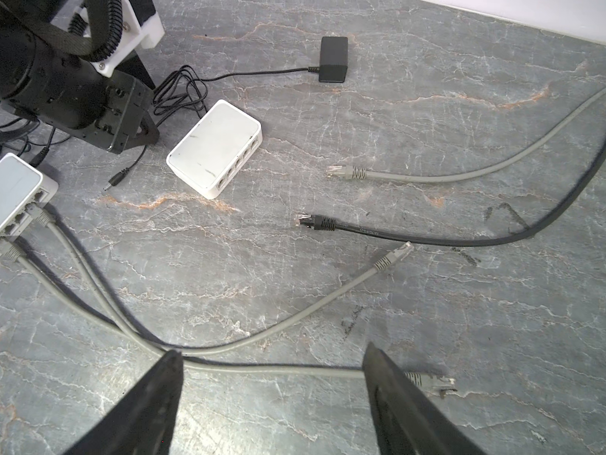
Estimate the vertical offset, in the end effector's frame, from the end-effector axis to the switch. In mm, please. up 22 mm
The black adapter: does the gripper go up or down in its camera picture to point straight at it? up
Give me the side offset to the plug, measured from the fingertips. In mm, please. left 192 mm
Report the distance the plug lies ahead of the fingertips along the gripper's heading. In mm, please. 235 mm
